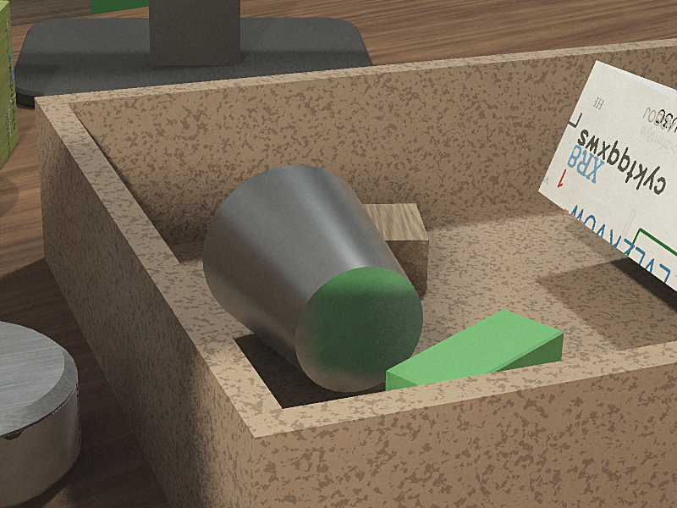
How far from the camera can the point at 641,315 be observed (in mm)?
619

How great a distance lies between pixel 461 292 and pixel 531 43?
41.5cm

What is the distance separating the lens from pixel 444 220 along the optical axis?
0.71 meters

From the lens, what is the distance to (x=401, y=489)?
16.01 inches

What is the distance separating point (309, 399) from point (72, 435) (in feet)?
0.31

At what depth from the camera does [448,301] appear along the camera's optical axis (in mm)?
627

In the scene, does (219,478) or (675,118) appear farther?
(675,118)

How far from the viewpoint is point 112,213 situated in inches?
20.44

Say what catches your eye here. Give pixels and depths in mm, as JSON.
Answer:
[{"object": "monitor", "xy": [178, 49], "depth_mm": 908}]

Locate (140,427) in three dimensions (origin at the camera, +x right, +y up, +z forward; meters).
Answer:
(-0.069, -0.060, 0.518)

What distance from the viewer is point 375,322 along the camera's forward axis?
20.64 inches

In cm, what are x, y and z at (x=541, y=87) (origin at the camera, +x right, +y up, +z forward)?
(9.7, 8.0, 71.5)

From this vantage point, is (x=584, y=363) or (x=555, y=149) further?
(x=555, y=149)

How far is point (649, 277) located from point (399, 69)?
14.8 cm

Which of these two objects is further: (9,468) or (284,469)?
(9,468)

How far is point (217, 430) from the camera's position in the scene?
0.42m

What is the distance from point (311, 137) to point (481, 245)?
0.303 ft

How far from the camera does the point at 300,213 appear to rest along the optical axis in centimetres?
54.4
